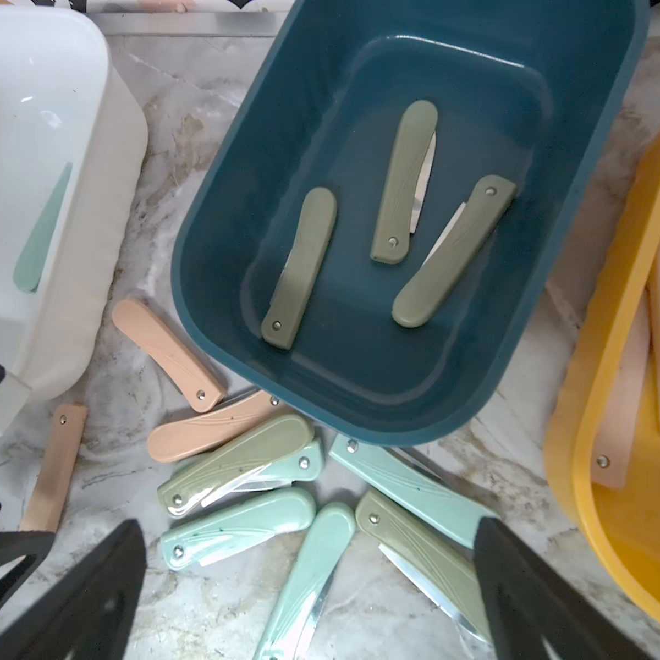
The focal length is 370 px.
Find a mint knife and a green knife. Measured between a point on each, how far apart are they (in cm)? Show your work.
Mint knife: at (303, 597), depth ≈ 20.3 cm
Green knife: at (215, 537), depth ≈ 21.7 cm
Difference across the image ≈ 5.7 cm
Depth difference = 21.7 - 20.3 = 1.4 cm
Straight-line distance = √(difference across the image² + depth difference²) = √(5.7² + 1.4²) = 5.9 cm
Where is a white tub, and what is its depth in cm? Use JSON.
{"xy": [9, 99], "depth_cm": 30.7}
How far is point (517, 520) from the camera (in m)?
0.197
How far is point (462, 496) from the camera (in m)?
0.196
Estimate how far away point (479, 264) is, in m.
0.218
